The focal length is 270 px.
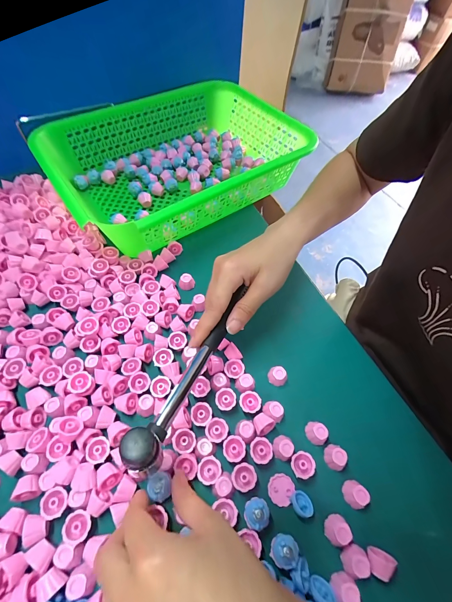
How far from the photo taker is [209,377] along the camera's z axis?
28.5 centimetres

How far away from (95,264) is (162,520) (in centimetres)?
27.1

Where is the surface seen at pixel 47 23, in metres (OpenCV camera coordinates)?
(-0.176, -0.274, 0.267)

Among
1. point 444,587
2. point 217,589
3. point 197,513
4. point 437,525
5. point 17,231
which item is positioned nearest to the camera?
point 217,589

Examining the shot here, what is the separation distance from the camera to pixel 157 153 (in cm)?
47.5

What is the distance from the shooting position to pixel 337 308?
0.435 metres

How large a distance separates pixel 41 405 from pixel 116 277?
6.28 inches

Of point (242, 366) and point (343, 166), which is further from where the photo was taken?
point (343, 166)

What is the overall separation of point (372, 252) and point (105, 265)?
4.385 feet

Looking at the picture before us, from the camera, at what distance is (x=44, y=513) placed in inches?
8.46

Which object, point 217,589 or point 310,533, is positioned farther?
point 310,533

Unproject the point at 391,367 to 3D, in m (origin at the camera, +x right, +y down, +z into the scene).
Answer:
(0.213, 0.085, 0.350)

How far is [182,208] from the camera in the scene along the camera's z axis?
0.314 meters

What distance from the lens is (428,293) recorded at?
0.783 feet

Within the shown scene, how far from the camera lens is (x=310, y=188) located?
0.353 meters

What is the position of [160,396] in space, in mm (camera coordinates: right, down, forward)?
(-65, 94, 267)

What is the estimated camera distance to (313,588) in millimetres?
202

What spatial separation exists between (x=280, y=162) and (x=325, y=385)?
0.965 feet

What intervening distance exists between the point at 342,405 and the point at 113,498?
0.238m

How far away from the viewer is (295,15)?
843 mm

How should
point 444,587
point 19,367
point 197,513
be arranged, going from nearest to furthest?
point 197,513
point 444,587
point 19,367

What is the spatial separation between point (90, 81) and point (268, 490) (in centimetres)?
74.8
